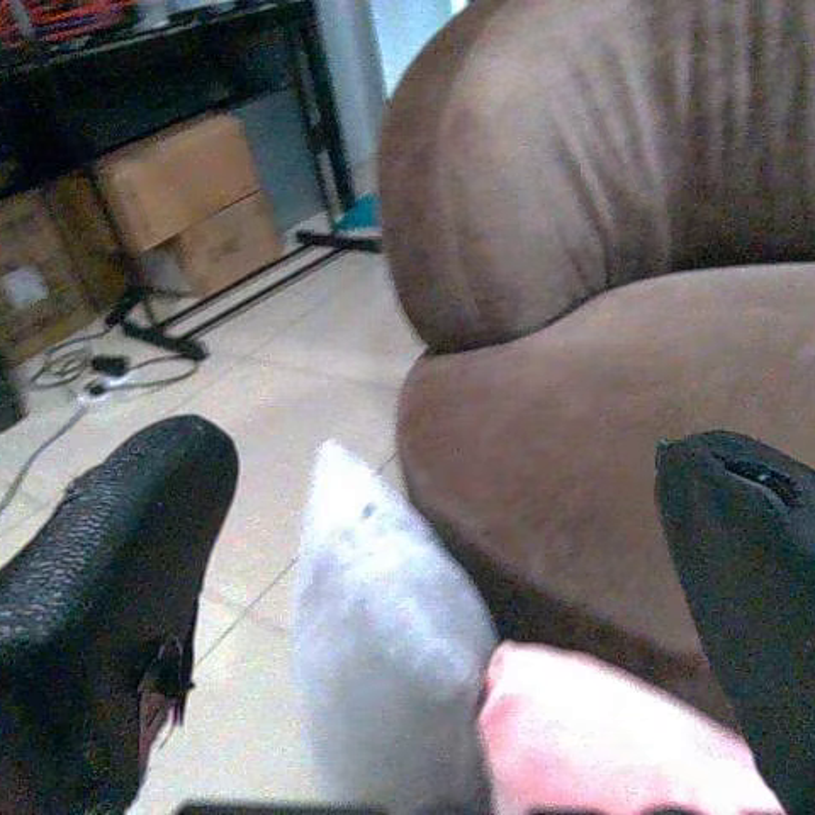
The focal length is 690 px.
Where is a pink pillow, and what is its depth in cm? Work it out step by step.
Position in the image: (576, 734)
Edge pixels: (479, 728), (720, 728)
Apparent size = 720 − 479 = 241 px
Physical size ≈ 13.5 cm
Distance from the camera = focal length × physical size / apparent size = 690 × 13.5 / 241 = 38.7 cm
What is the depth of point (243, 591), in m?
1.000
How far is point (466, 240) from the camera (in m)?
0.639
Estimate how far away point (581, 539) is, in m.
0.469
